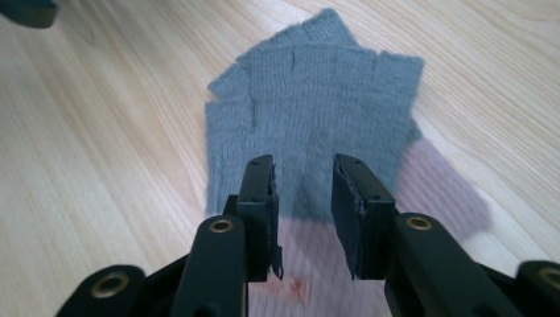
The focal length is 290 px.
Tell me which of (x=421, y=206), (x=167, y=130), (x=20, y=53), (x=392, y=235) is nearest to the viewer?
(x=392, y=235)

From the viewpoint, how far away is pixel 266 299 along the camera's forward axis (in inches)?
5.34

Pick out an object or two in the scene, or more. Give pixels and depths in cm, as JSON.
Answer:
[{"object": "glove", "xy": [311, 112], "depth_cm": 15.3}]

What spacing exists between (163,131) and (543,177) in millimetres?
215

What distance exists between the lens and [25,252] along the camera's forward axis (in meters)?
0.164

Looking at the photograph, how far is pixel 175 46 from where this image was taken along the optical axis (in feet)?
0.634

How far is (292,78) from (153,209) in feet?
0.357

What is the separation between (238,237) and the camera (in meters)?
0.065

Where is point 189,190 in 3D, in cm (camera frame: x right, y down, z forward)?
(-5.1, 1.8, 16.5)

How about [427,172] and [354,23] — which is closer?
[427,172]

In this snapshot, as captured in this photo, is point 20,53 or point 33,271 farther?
point 20,53

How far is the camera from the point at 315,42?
16.6 cm

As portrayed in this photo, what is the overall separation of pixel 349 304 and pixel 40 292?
167 mm

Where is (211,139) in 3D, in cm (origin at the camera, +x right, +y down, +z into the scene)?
(-3.9, -1.2, 16.6)

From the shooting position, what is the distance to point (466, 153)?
6.20 inches

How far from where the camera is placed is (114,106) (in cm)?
18.5

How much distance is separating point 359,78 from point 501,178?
93 mm

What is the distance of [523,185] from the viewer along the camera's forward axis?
15.1 centimetres
